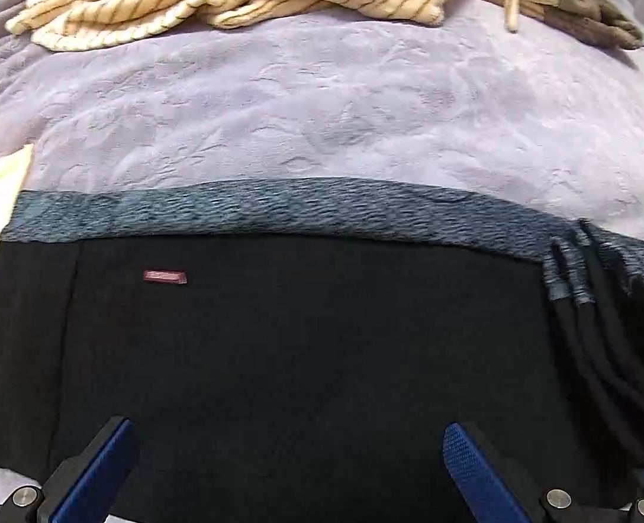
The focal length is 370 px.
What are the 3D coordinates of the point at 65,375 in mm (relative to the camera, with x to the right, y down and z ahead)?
(-154, 65, 173)

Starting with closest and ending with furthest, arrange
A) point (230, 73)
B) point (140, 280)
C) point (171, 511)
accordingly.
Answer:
point (171, 511) < point (140, 280) < point (230, 73)

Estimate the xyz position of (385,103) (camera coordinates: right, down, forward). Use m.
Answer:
(0.051, -0.126, 0.268)

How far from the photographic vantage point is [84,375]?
174 millimetres

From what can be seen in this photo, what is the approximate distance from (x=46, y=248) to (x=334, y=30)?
32.0 cm

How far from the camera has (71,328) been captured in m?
0.187

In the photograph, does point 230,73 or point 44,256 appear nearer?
point 44,256

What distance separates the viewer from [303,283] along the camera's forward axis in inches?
8.04

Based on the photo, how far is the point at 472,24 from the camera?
327 mm

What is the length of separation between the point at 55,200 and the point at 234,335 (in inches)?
7.25

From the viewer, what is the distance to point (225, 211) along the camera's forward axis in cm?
21.4

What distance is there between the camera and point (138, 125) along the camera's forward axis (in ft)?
0.850

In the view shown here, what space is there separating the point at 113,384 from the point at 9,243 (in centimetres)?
16.0

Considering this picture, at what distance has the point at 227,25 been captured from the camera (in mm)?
310

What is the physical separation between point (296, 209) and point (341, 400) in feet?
0.362

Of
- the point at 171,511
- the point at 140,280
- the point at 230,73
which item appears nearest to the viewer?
the point at 171,511

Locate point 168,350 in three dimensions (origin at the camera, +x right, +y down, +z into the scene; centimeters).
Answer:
(-8.4, 4.8, 18.5)

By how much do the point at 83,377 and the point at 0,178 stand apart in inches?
8.57

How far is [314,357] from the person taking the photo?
18.4 centimetres

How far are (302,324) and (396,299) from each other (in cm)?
5.3

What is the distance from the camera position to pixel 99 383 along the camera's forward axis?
173 mm

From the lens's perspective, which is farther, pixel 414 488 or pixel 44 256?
pixel 44 256

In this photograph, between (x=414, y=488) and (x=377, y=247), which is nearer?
(x=414, y=488)
